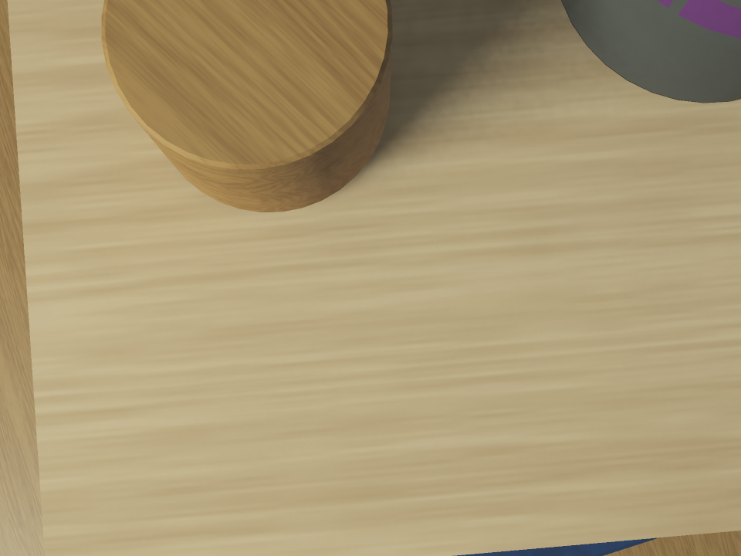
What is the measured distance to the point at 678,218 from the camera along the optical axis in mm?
321

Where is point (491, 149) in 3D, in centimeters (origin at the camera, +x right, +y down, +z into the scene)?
(2.6, -2.8, 32.3)

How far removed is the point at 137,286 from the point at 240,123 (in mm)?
69

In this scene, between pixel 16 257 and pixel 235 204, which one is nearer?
pixel 235 204

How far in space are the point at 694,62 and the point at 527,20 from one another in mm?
49

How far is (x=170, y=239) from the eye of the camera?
321mm

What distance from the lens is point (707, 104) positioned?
1.060 ft

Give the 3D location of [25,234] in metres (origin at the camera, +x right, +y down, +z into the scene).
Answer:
(-0.074, -0.009, 0.321)

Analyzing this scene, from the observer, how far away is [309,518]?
1.036 feet

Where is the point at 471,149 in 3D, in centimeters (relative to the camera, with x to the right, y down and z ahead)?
(2.2, -2.8, 32.3)

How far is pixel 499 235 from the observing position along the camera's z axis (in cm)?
32.1

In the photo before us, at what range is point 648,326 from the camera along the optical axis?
0.32 m

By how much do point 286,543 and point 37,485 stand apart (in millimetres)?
1254

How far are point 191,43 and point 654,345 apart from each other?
0.397 ft

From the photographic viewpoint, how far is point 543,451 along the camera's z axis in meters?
0.32

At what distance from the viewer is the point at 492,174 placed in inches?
12.68

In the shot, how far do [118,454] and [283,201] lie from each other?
65 millimetres

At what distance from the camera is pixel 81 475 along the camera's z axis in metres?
0.32

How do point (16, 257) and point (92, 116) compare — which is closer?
point (92, 116)

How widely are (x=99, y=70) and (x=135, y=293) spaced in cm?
4.9
